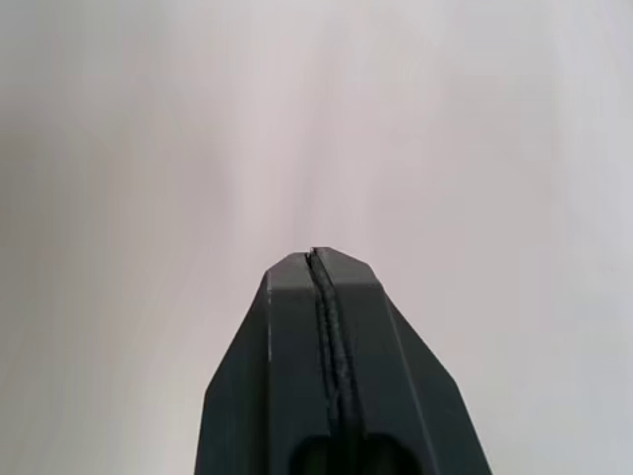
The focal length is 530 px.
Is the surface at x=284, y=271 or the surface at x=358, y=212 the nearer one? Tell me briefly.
The surface at x=284, y=271.

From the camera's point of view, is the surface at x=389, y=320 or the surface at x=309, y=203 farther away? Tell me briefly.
Probably the surface at x=309, y=203.

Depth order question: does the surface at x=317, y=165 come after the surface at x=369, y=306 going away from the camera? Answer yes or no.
yes

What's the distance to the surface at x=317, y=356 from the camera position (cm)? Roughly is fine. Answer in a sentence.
It's 6cm away.

